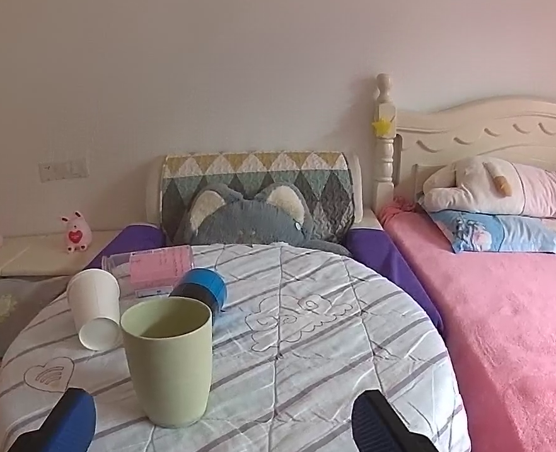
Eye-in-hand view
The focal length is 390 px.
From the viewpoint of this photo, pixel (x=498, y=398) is fifty-three centimetres away.
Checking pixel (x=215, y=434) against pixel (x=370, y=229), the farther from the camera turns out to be pixel (x=370, y=229).
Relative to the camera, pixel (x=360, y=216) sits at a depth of one hundred thirty-one centimetres.
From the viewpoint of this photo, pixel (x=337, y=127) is one hundred forty-three centimetres away.
